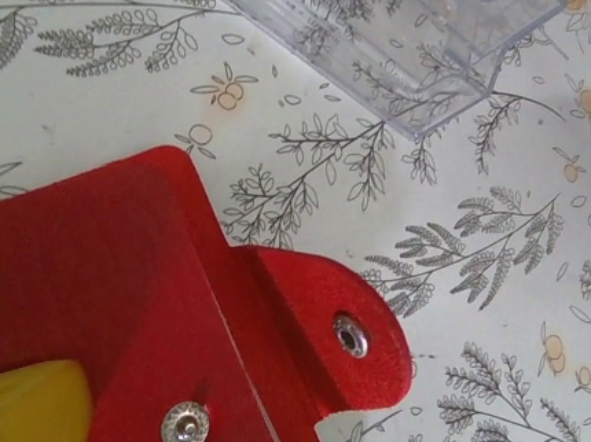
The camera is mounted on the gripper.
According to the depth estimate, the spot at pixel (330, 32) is 17 cm from the camera.
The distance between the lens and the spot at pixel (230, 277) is 13 cm.
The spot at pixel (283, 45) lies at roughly 16 cm from the camera.
